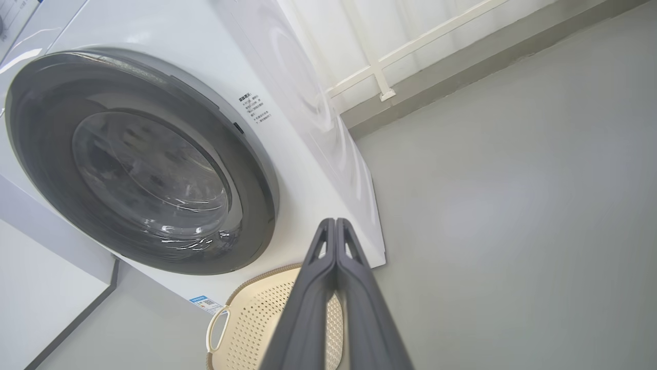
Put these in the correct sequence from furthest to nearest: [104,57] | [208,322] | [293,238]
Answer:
[208,322] > [293,238] > [104,57]

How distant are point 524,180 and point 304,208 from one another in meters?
0.505

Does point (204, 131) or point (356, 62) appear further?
point (356, 62)

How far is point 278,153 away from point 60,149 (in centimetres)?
38.2

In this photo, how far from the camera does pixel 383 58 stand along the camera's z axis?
1014mm

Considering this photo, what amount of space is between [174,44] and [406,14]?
0.940m

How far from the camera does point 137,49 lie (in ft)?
1.079

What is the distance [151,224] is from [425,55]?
3.776 ft

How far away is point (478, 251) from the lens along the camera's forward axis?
499 millimetres

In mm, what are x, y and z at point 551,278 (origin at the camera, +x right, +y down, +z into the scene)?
(371, 155, 398)

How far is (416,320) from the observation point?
1.531 ft

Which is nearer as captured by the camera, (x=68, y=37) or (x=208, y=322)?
(x=68, y=37)

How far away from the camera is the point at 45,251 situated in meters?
1.292

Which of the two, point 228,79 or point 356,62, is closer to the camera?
point 228,79

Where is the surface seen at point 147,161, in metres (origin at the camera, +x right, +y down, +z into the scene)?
(-0.330, -0.042, 0.458)

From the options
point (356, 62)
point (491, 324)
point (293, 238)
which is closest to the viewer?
point (491, 324)

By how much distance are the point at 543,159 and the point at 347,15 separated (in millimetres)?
819

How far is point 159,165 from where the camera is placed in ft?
1.519

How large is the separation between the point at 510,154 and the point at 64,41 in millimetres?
904

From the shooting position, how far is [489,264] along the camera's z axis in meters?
0.469

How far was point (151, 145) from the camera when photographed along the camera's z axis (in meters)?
0.425

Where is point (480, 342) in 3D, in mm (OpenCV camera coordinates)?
(245, 251, 388)

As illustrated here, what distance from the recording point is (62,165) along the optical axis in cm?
43.6
